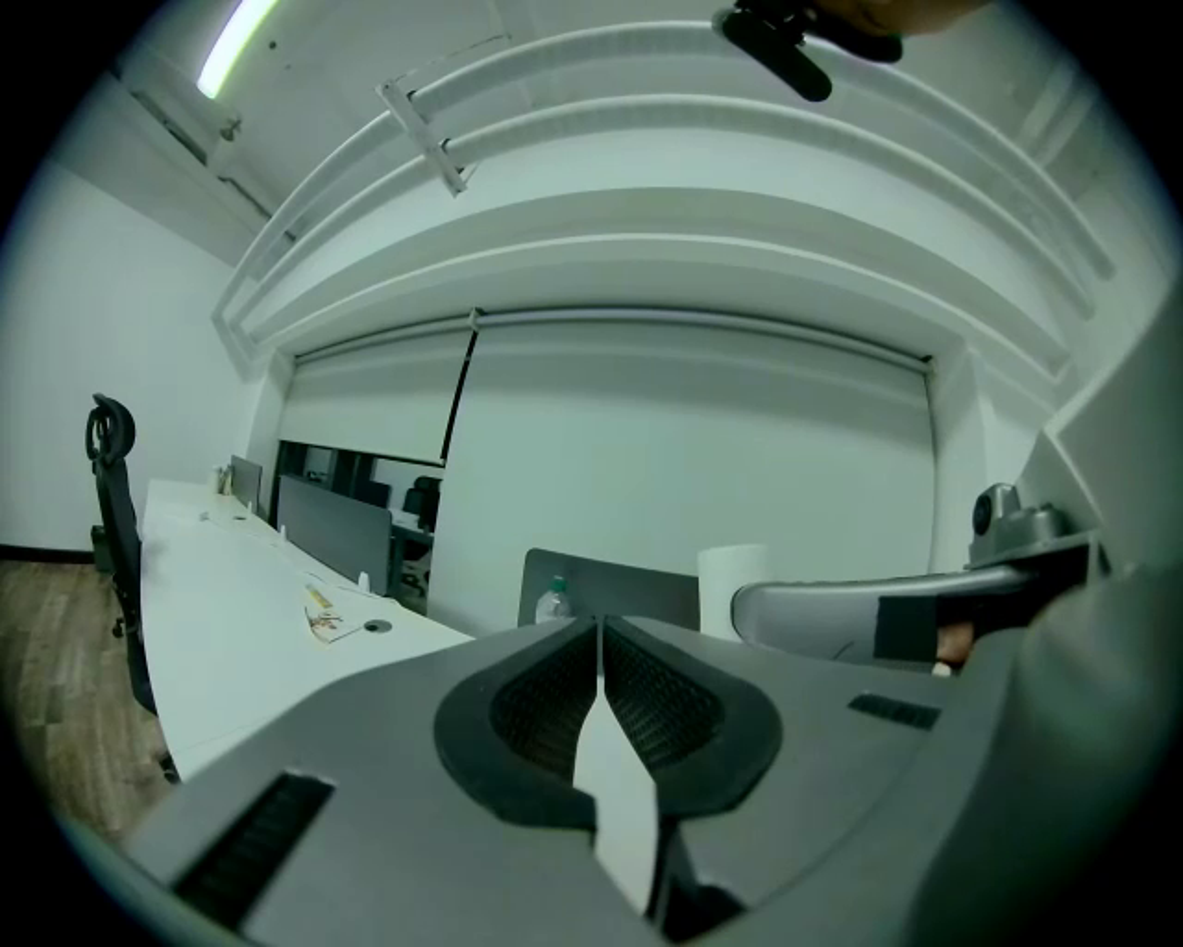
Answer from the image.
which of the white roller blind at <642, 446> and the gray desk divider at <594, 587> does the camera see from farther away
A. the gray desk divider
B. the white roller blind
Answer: B
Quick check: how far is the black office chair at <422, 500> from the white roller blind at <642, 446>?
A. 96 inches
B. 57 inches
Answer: A
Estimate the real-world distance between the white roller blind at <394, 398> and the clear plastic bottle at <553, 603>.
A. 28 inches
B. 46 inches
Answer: B
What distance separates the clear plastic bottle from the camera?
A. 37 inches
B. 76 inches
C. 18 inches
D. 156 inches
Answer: C
